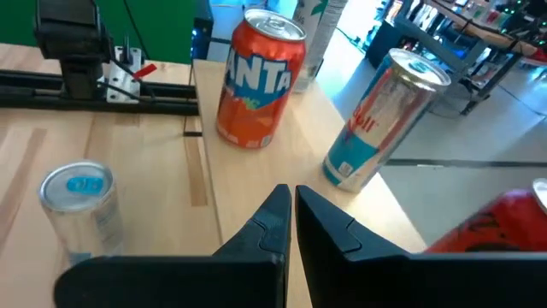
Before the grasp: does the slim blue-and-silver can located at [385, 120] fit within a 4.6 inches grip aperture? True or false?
True.
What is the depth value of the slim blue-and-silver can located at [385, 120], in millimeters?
Approximately 226 millimeters.
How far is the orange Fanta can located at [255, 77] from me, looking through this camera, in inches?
Approximately 9.0 inches.
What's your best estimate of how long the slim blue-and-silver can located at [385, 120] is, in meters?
Approximately 0.138 meters.
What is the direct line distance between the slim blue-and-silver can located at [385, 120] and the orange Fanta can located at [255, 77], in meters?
Approximately 0.112 meters.
